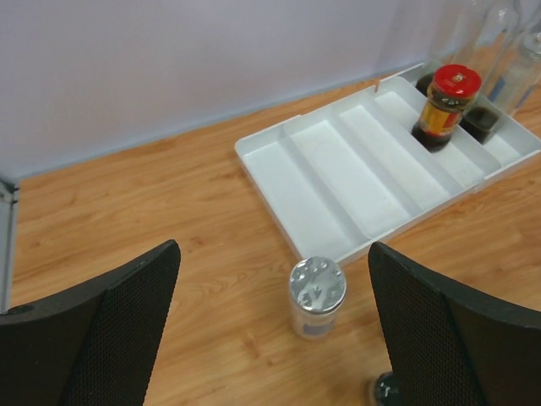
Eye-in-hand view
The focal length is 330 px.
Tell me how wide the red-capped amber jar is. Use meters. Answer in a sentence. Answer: The physical width of the red-capped amber jar comes out to 0.061 m.
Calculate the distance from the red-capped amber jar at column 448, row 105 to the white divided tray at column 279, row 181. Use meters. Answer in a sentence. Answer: The straight-line distance between the red-capped amber jar and the white divided tray is 0.285 m.
